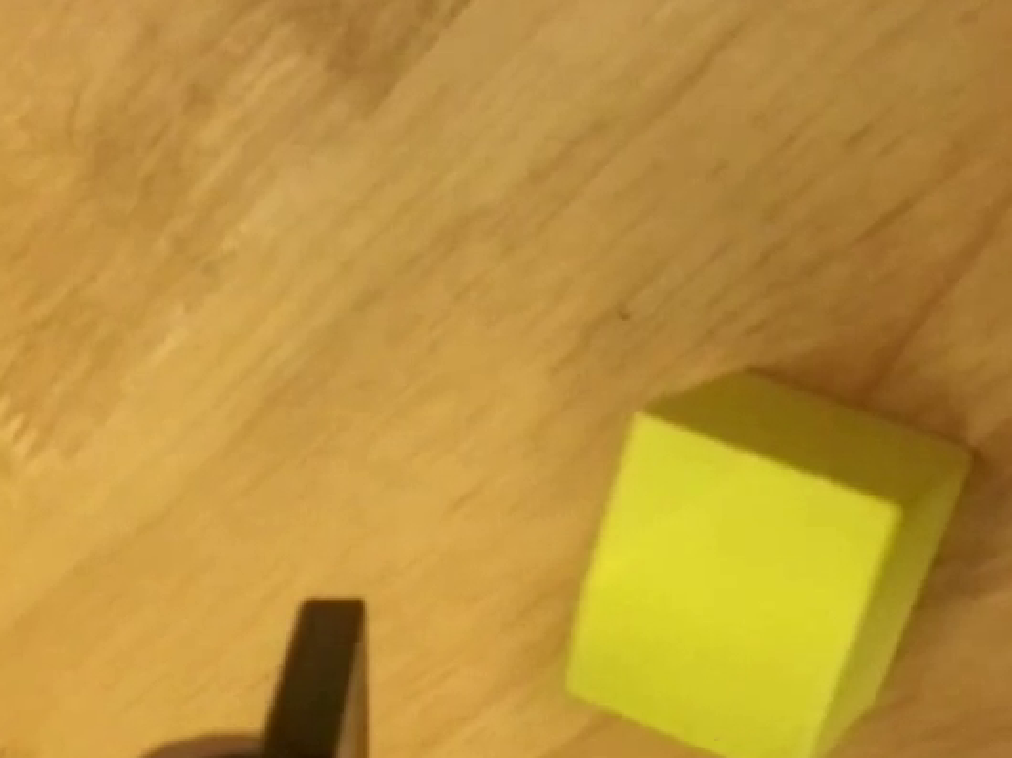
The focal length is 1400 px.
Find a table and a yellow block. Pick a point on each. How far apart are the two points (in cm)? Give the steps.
Table: at (105, 83), depth ≈ 18.7 cm
Yellow block: at (743, 585), depth ≈ 14.1 cm
Gap in the image plane ≈ 10.0 cm
Depth gap = 18.7 - 14.1 = 4.6 cm
Total distance = √(gap in the image plane² + depth gap²) = √(10.0² + 4.6²) = 11.0 cm
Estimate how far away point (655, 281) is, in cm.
16.7
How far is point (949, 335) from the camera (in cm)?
15.6
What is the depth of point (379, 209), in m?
0.18
